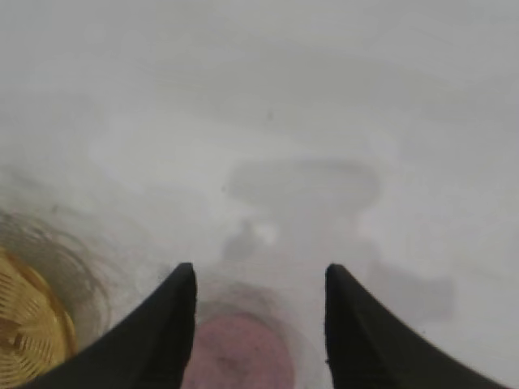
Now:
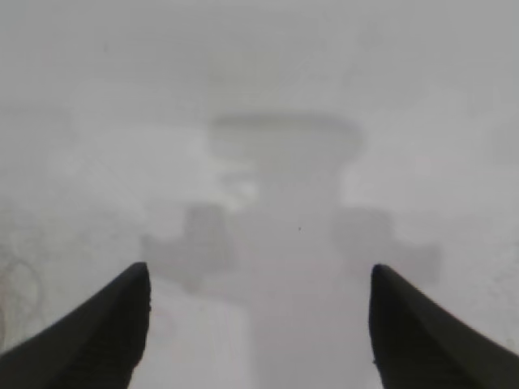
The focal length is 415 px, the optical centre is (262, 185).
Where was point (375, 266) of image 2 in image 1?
on the gripper
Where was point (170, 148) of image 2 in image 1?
[309, 218]
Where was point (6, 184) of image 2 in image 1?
[144, 215]
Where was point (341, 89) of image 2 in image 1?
[495, 202]
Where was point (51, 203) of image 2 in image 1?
[182, 243]
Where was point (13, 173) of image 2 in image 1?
[153, 207]
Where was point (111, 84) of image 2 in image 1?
[267, 146]
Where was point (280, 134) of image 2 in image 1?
[423, 231]
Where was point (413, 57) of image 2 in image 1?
out of view
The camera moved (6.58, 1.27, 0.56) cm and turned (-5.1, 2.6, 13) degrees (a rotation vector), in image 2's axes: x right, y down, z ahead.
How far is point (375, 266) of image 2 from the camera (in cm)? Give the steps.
In image 1: it moves with the camera, so can't triangulate
Depth by eye ~ 21.4 cm
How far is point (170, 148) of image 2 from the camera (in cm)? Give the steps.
In image 1: (309, 218)
Lens distortion: small
Corrected for the turn = (309, 218) rotated by (5.1, -2.6, -13) degrees = (292, 172)
Shift in x = 292 - 170 = 122 px
Pixels from centre = 292 - 262 = 30 px
Depth = (focal length * move right - pixels from centre * move ahead) / shift = (415 * 6.58 - 30 * 0.56) / 122 = (2730.7 - 16.8) / 122 = 2713.9 / 122 = 22.2 cm
